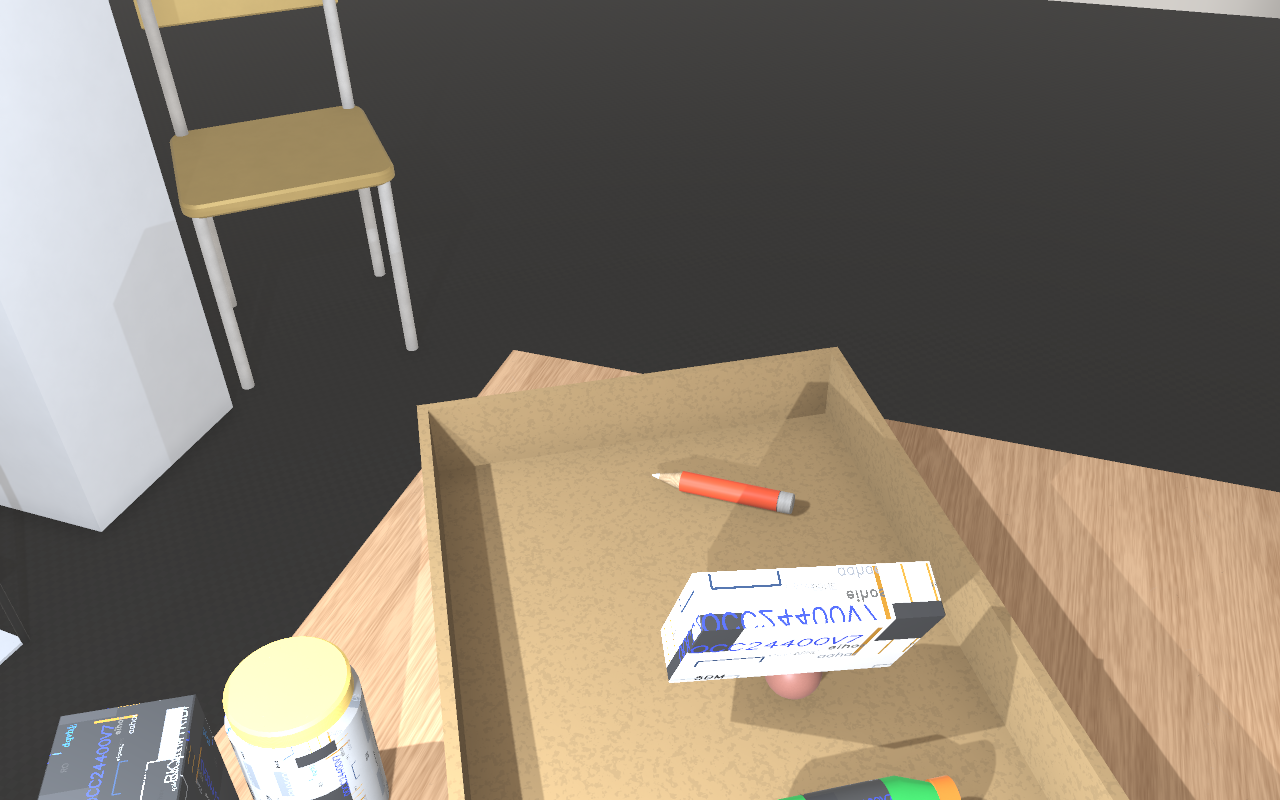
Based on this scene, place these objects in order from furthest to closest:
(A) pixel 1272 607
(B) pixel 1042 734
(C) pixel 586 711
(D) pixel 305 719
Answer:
1. (A) pixel 1272 607
2. (C) pixel 586 711
3. (B) pixel 1042 734
4. (D) pixel 305 719

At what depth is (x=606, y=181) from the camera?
3296mm

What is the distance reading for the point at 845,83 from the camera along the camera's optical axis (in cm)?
389.8

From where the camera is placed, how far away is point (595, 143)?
3.521 m

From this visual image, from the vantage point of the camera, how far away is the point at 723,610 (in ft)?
2.241

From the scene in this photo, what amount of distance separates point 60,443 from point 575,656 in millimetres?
1513

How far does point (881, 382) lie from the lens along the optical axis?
244.5 cm

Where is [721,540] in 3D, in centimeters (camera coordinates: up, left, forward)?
(-12.1, -7.0, 93.8)

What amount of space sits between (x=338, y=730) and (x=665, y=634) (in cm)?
22.8

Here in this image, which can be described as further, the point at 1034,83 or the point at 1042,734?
the point at 1034,83

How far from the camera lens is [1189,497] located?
3.196ft

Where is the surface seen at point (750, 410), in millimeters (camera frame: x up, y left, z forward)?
(-10, -107, 1055)

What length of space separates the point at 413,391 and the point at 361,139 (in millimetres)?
578

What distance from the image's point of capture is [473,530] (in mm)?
953

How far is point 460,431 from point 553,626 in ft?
0.731

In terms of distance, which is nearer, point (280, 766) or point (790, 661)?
point (280, 766)

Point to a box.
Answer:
[798,620]

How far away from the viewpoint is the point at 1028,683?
737mm
